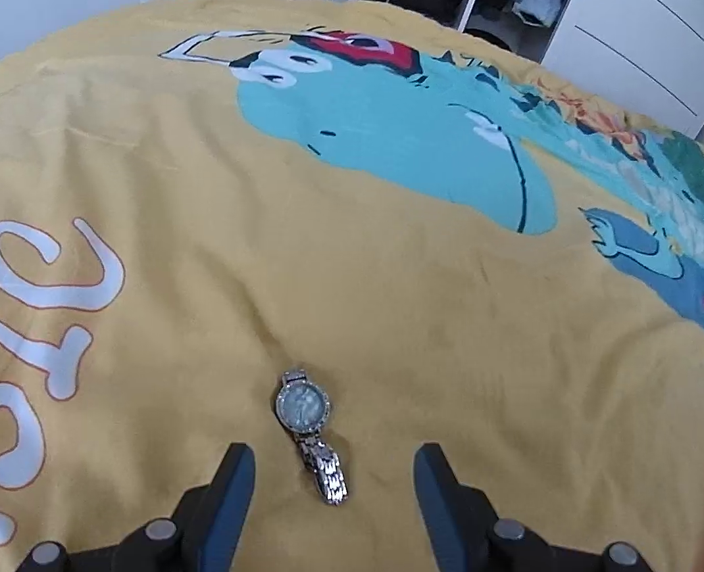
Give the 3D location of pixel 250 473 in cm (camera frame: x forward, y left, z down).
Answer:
(10.4, 2.9, 5.3)

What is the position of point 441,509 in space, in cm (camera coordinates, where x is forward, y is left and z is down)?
(8.3, -2.2, 5.2)

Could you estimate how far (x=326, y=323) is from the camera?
0.638 ft

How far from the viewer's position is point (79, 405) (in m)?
0.13

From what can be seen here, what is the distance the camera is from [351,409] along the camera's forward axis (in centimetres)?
16.9

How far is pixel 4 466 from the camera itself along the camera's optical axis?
104 millimetres

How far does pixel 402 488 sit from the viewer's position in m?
0.15

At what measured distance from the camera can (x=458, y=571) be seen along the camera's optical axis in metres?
0.06

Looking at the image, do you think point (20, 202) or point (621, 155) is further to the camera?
point (621, 155)

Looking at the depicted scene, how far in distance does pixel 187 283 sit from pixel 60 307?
0.07 meters

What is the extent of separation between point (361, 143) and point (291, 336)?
0.20m

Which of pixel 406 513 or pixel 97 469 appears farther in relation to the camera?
pixel 406 513

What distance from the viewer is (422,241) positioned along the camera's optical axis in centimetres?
24.7

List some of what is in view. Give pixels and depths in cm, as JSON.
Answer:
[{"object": "silver wristwatch", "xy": [310, 430], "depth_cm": 15.5}, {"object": "bedspread", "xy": [407, 299], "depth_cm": 21.5}]

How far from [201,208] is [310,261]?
74 millimetres

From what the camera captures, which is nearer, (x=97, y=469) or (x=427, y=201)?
(x=97, y=469)

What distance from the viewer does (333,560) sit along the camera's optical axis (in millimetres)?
124

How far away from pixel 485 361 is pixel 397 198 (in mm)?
128
